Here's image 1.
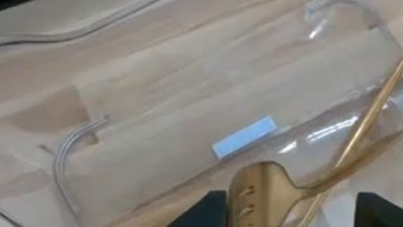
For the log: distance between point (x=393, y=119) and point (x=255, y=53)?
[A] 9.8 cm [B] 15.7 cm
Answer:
A
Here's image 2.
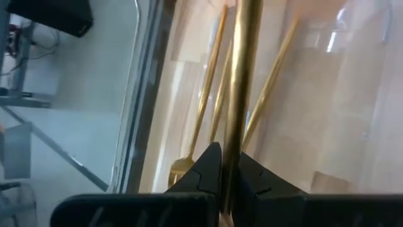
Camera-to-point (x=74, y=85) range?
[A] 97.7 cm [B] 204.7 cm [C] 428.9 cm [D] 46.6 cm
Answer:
B
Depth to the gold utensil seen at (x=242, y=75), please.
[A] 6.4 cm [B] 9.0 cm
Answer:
A
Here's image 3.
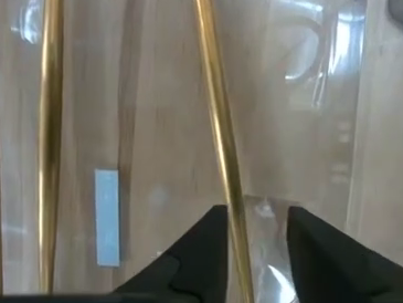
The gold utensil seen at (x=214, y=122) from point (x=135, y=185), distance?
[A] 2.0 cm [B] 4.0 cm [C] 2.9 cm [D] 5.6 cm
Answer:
B
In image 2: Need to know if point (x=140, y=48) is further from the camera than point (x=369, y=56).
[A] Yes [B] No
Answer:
A
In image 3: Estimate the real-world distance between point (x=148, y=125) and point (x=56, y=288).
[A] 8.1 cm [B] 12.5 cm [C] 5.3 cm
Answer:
A
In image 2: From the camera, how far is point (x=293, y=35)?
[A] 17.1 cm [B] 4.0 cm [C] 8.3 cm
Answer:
A
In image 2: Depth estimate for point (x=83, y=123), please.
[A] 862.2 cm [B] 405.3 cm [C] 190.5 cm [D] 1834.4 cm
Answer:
C
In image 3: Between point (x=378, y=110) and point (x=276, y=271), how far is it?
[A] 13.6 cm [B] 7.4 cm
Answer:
B
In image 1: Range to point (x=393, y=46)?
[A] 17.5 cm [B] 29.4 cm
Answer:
B
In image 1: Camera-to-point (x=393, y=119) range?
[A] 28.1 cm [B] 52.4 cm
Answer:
A
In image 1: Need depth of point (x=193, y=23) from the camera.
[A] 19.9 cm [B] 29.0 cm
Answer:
B
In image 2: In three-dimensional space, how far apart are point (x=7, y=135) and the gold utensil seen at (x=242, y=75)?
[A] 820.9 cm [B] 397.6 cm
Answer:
B
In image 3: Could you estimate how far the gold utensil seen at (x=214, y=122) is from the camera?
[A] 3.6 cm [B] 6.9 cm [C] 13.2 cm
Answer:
C
